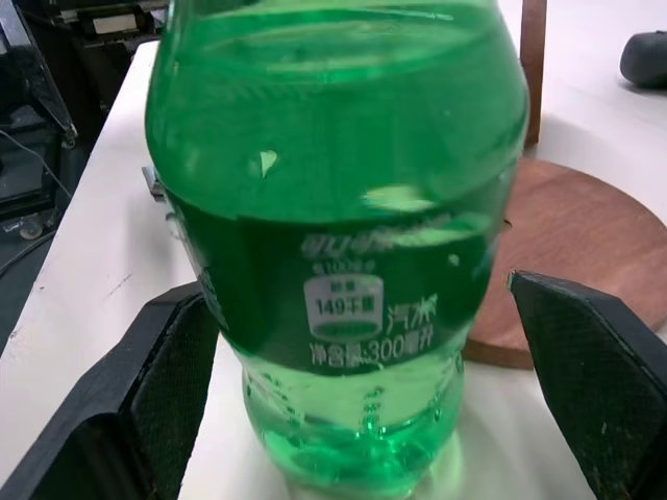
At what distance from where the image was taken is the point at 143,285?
0.194m

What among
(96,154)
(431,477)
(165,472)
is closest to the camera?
(165,472)

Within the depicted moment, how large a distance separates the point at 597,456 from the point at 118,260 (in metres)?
0.210

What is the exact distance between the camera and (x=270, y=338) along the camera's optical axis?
2.55 inches

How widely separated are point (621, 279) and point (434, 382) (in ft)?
0.390

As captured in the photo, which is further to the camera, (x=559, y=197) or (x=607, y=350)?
(x=559, y=197)

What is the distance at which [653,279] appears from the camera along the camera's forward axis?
0.159 metres

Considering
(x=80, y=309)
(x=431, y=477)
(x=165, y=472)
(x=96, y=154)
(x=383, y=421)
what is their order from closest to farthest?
1. (x=165, y=472)
2. (x=383, y=421)
3. (x=431, y=477)
4. (x=80, y=309)
5. (x=96, y=154)

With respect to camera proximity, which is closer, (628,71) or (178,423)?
(178,423)

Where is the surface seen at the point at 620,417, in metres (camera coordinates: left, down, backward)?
(-0.047, 0.027, -0.065)

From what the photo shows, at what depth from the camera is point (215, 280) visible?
0.200 ft

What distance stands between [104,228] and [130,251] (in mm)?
33

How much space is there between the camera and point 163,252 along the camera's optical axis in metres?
0.212

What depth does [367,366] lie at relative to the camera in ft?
0.226

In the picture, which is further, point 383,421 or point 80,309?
point 80,309

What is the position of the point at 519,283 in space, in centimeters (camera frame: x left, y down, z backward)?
(-4.6, 0.8, -9.8)

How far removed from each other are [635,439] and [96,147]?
365 mm

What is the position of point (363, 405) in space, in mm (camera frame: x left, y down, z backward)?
(-7, 30, -79)

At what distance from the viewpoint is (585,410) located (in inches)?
2.88

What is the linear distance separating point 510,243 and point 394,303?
0.451 feet

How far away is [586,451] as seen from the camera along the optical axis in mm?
73

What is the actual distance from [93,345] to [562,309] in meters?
0.171

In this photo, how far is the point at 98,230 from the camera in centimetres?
23.2
